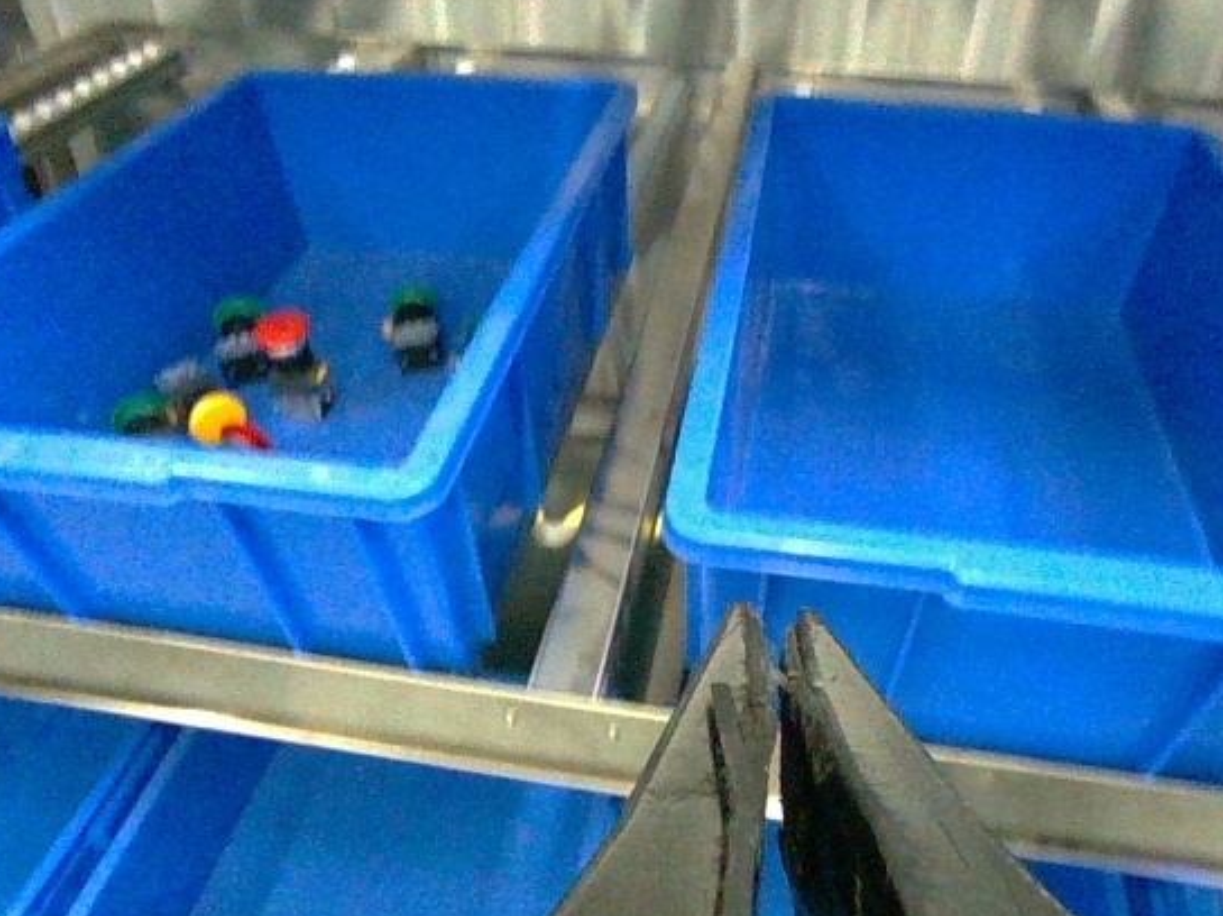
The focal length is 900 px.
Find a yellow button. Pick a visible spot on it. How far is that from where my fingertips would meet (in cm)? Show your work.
Where the fingertips would meet: pixel (767, 621), depth ≈ 10.2 cm
Yellow button: pixel (218, 409), depth ≈ 62.8 cm
Forward = object depth − fingertip depth = 62.8 − 10.2 = 52.6 cm
Right of the fingertips ≈ -34.0 cm
Down from the fingertips ≈ -3.7 cm
Straight-line distance = √(forward² + right² + down²) = √(52.6² + (-34.0)² + (-3.7)²) = 62.7 cm
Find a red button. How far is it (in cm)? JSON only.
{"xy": [281, 331], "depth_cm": 67.0}
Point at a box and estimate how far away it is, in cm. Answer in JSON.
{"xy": [1040, 416], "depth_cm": 68.6}
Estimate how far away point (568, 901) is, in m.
0.06
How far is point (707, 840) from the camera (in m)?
0.07
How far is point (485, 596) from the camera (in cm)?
48.7
